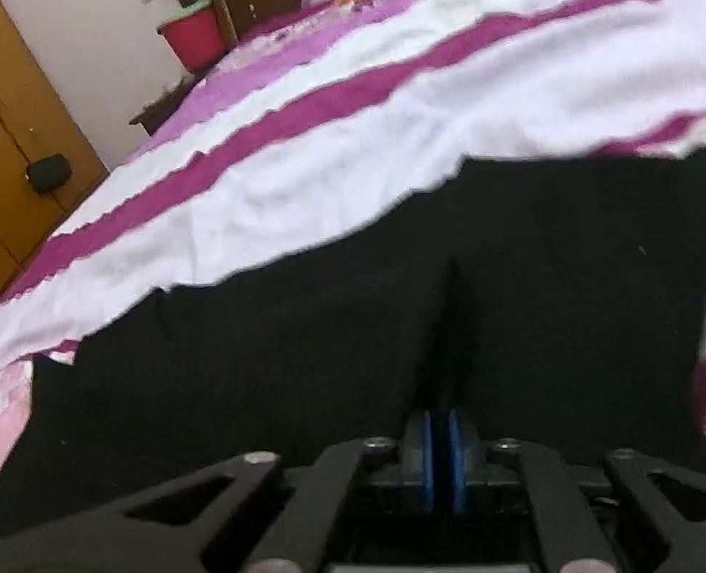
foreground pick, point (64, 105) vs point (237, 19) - point (237, 19)
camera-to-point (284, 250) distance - 34 cm
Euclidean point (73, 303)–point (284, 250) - 29 cm
